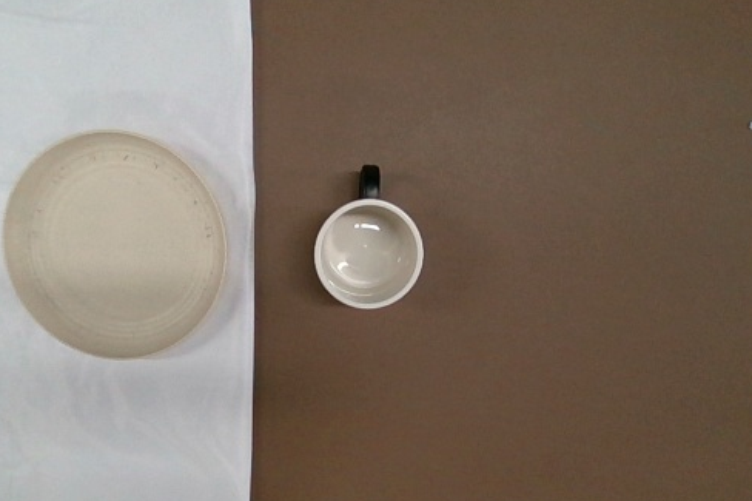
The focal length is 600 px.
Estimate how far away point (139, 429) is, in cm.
64.9
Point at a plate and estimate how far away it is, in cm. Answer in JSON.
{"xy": [114, 235], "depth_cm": 60.7}
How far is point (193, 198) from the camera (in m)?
0.59
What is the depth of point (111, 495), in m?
0.67
